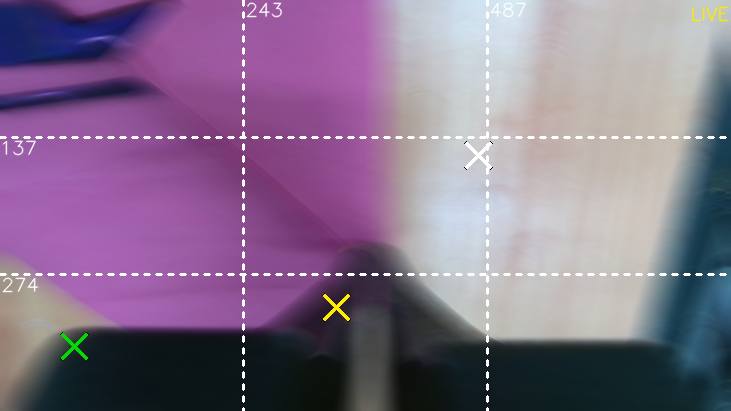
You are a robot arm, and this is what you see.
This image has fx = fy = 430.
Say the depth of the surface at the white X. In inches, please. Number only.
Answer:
6.1
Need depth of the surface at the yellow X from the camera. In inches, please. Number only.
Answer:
3.6
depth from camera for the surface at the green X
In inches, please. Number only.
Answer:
1.3
